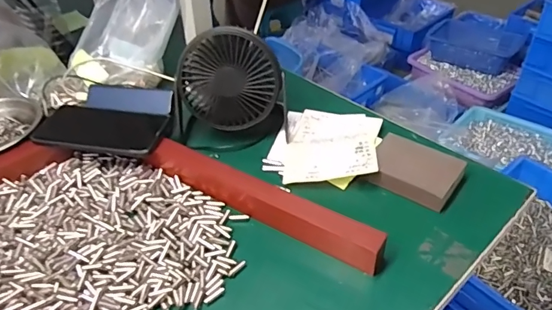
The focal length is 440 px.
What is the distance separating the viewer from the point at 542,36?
4.308ft

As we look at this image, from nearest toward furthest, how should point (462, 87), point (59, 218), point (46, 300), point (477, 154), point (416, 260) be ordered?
1. point (46, 300)
2. point (416, 260)
3. point (59, 218)
4. point (477, 154)
5. point (462, 87)

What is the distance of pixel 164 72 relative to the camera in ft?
2.265

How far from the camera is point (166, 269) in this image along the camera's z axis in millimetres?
427

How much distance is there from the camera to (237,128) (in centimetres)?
58.1

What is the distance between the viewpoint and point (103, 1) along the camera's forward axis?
63.6cm

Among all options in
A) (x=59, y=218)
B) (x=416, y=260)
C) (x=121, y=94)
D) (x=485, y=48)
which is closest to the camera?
(x=416, y=260)

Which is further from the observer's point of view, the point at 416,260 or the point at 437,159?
the point at 437,159

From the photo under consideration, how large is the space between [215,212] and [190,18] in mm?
274

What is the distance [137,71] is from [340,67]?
41.44 inches

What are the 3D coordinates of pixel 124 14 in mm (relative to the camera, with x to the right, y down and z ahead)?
(-227, -210, 656)

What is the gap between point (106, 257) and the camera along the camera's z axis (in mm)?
433

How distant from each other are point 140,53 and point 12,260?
0.355 m

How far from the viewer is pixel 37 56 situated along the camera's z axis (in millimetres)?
627

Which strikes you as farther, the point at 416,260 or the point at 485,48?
the point at 485,48

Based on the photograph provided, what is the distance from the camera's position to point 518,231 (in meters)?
1.009

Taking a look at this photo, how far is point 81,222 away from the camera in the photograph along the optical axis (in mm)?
468

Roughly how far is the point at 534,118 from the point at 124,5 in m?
1.343

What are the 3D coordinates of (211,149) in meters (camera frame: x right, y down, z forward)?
(-0.085, -0.008, 0.580)

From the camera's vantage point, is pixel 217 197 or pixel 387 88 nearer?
pixel 217 197

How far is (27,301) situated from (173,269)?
127 millimetres

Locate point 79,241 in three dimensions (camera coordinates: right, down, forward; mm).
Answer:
(-199, 88, 445)

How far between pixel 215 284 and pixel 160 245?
0.076 meters
